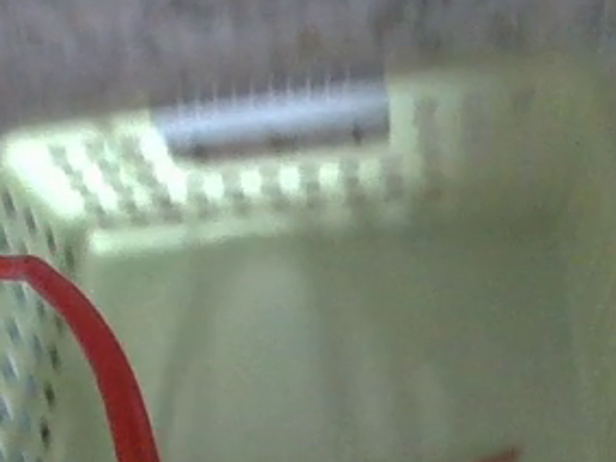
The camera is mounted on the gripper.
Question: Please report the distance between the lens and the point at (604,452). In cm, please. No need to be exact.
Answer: 29 cm.

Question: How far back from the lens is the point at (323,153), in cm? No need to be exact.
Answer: 31 cm.

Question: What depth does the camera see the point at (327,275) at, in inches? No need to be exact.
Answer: 13 in.

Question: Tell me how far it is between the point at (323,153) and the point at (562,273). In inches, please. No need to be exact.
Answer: 4 in.

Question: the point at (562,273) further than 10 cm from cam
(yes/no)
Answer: Yes.

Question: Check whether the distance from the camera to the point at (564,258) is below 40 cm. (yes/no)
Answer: Yes.

